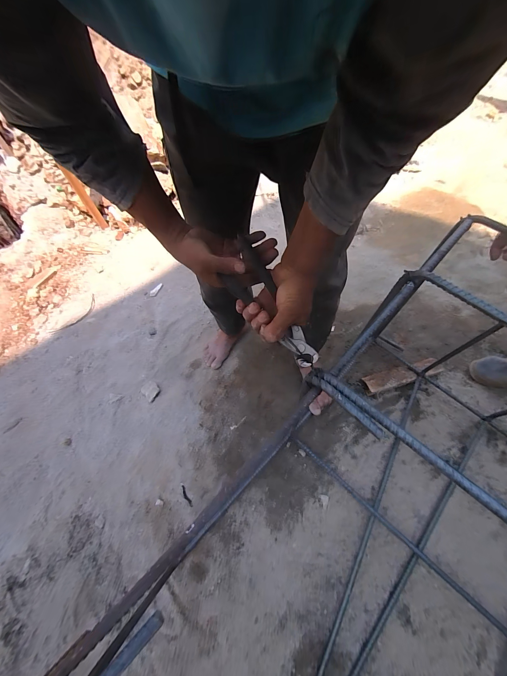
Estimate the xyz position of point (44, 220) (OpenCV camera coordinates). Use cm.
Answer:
(-99.9, -55.9, 125.8)

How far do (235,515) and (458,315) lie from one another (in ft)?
3.377

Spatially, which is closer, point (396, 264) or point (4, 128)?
point (396, 264)

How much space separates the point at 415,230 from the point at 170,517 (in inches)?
57.82

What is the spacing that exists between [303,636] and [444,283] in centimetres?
75.5

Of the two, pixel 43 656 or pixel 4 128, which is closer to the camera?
pixel 43 656

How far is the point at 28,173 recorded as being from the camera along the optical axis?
4.644 ft

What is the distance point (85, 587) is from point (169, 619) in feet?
0.651

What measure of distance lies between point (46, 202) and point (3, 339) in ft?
2.592

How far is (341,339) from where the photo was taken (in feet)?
3.141

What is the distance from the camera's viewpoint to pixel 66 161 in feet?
0.991

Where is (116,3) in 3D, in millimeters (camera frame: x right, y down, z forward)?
(-89, -218, 172)

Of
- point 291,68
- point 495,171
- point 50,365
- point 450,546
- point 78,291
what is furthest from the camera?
point 495,171

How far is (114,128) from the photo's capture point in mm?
298

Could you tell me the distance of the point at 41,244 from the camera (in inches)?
46.40

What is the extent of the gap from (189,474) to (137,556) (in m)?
0.197

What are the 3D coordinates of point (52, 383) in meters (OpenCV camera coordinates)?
(-0.654, 0.147, 0.859)

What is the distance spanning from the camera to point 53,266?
112.9 centimetres

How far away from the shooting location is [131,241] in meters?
1.209

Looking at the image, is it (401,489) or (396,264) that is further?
(396,264)

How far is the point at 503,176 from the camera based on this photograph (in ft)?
4.551

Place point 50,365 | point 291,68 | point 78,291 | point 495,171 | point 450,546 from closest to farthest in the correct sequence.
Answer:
1. point 291,68
2. point 450,546
3. point 50,365
4. point 78,291
5. point 495,171

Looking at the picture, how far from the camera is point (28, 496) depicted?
0.677 m
